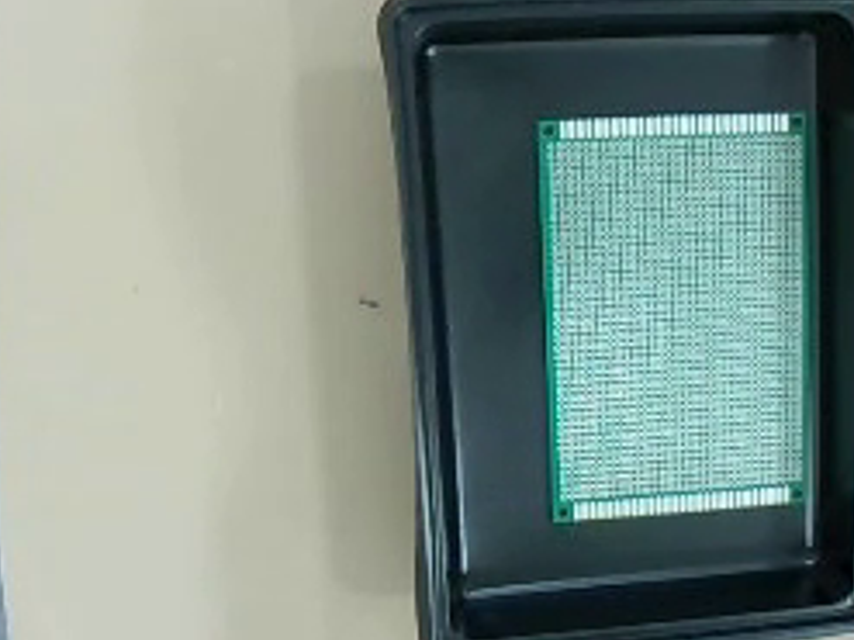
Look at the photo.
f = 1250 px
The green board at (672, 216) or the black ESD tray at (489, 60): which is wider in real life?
the black ESD tray
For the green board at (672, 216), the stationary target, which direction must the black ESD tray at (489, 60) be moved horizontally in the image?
right
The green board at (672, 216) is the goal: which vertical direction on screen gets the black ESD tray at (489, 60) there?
down
